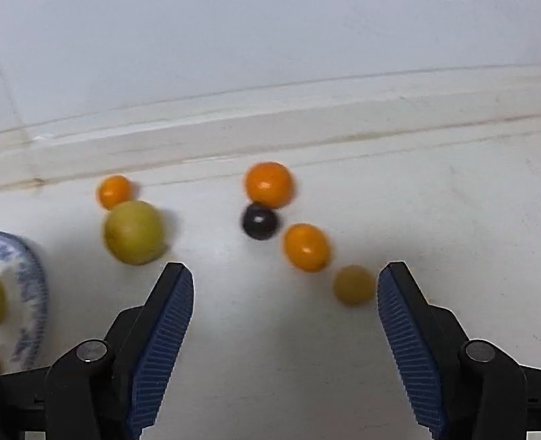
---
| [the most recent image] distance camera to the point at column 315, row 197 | 35.4 centimeters |
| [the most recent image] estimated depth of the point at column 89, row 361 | 7.6 centimeters |
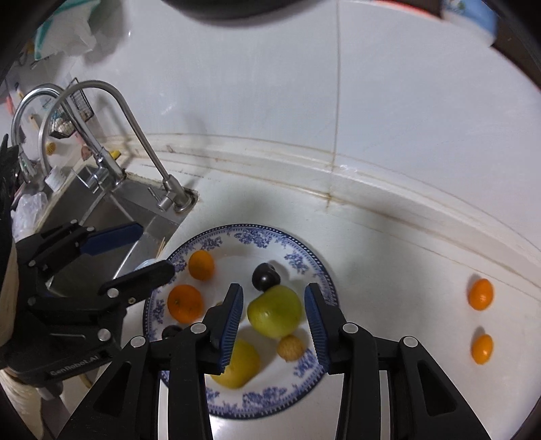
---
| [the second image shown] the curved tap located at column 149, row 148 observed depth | 22.7 centimeters |
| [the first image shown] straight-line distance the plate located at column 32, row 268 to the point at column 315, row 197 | 24.9 centimeters |
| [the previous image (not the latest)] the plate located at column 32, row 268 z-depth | 30.0 centimeters |
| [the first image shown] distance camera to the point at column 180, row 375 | 25.0 centimeters |
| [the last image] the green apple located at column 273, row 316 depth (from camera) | 16.1 centimeters |
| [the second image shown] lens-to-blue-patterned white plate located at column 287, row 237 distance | 23.5 centimeters |
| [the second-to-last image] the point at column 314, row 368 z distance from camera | 24.7 centimeters |
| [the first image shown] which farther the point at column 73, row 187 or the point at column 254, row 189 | the point at column 73, row 187 |
